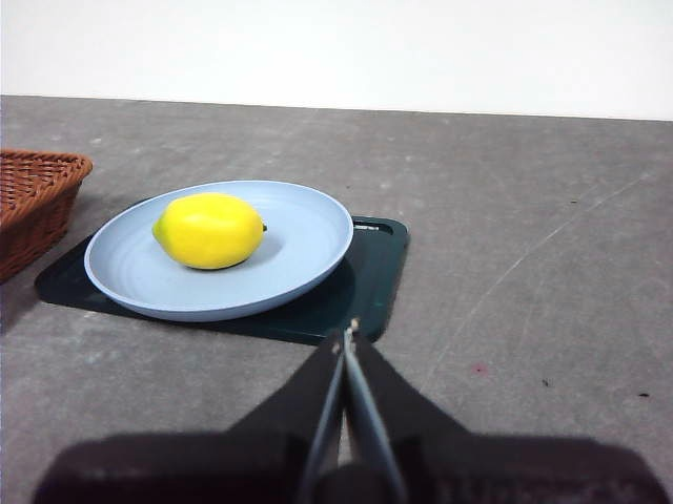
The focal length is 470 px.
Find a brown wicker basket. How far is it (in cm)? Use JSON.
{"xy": [33, 201], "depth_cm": 35.3}
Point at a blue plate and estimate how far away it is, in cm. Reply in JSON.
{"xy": [305, 236], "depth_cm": 39.5}
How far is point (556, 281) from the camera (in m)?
0.356
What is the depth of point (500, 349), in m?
0.299
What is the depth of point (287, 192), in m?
0.435
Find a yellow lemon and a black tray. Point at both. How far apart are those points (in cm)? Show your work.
Yellow lemon: pixel (209, 230), depth ~ 33.4 cm
Black tray: pixel (373, 279), depth ~ 35.5 cm
Difference across the image ~ 12.2 cm
Depth difference = 35.5 - 33.4 = 2.1 cm
Total distance = sqrt(difference across the image**2 + depth difference**2) = sqrt(12.2**2 + 2.1**2) = 12.4 cm
